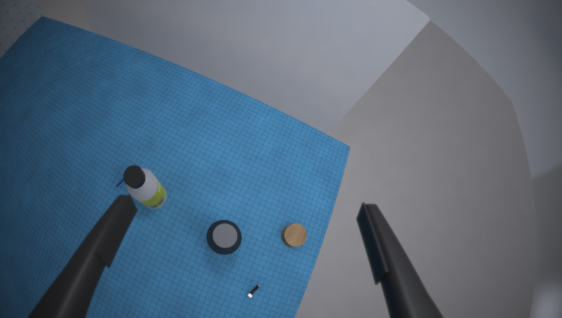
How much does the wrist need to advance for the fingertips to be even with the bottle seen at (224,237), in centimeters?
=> ~11.0 centimeters
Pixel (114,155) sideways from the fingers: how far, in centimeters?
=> 31.0 centimeters left
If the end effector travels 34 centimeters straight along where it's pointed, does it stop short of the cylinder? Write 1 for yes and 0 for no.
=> 0
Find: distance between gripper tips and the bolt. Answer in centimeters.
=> ~35.0 centimeters
